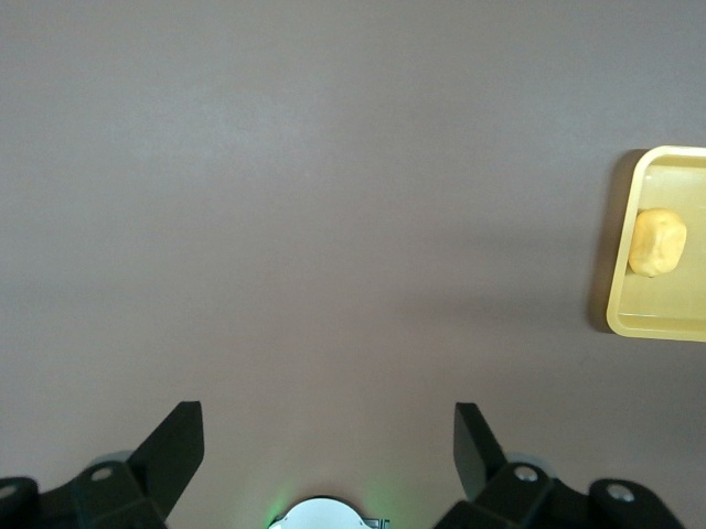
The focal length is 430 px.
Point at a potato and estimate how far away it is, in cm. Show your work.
Position in the image: (659, 241)
Opposite edges: (651, 276), (664, 209)
Span in pixels = sqrt((664 - 651)^2 + (276 - 209)^2) = 68 px
Actual span ≈ 9.0 cm
Distance from the camera = focal length * actual span / span in pixels = 430 * 9.0 / 68 = 56.9 cm
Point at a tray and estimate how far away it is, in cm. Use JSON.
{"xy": [618, 320], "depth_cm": 59.6}
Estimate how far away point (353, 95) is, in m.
0.57
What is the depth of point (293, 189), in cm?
59.8
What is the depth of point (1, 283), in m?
0.64
